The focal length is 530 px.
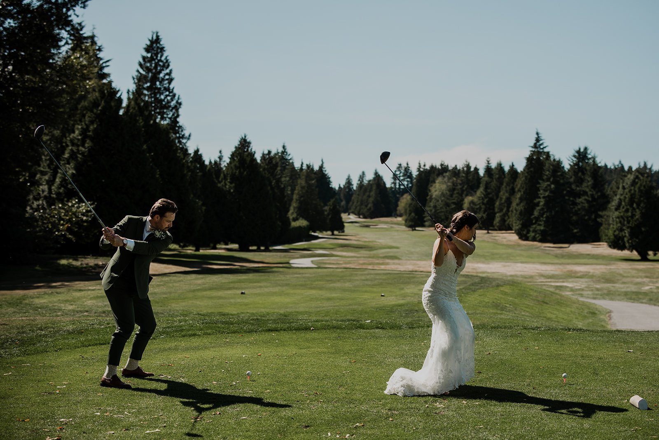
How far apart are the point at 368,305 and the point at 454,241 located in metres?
11.4

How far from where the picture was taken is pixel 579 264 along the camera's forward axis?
174ft

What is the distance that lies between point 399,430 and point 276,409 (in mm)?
1491

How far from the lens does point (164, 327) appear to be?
42.0 feet

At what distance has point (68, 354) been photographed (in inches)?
387

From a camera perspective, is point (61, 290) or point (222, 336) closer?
point (222, 336)

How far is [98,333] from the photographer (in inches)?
472

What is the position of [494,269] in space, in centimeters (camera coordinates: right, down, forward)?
(1455, 439, 4716)

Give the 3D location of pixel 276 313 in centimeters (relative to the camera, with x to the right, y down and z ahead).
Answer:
(-158, 277, 1587)

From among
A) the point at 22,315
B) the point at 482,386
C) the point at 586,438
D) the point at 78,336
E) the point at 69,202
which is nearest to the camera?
the point at 586,438

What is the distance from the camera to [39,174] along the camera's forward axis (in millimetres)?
36906

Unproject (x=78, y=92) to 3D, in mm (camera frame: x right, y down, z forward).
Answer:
(-15946, -8084, 33969)

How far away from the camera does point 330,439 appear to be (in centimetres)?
530

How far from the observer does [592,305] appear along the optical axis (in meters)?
27.5

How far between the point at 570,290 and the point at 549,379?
28.3 metres

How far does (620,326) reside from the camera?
2095 centimetres

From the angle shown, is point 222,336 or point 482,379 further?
point 222,336

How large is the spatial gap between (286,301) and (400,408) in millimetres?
12713

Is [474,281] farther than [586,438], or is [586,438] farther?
[474,281]

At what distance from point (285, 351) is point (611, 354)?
240 inches

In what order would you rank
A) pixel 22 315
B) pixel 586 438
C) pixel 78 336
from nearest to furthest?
pixel 586 438 → pixel 78 336 → pixel 22 315

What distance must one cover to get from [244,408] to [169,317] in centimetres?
876

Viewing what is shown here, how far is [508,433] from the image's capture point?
5520mm
